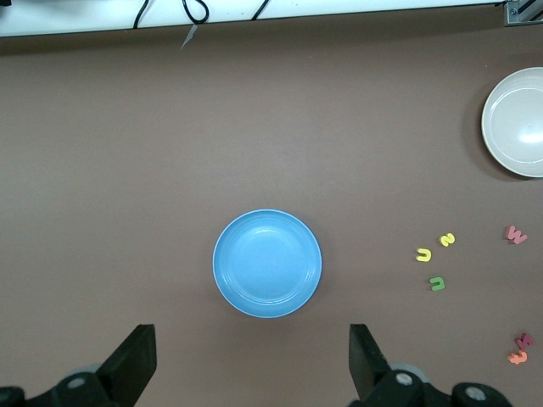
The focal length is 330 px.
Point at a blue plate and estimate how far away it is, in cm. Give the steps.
Pixel: (266, 256)
Edge pixels: (213, 263), (321, 263)
Size in the image = 321 − 213 = 108 px
Actual size ≈ 19.5 cm
Depth = focal length × actual size ÷ size in the image = 330 × 19.5 ÷ 108 = 59.6 cm
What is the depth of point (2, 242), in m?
0.632
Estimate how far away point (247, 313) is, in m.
0.595
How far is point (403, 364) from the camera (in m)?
0.610
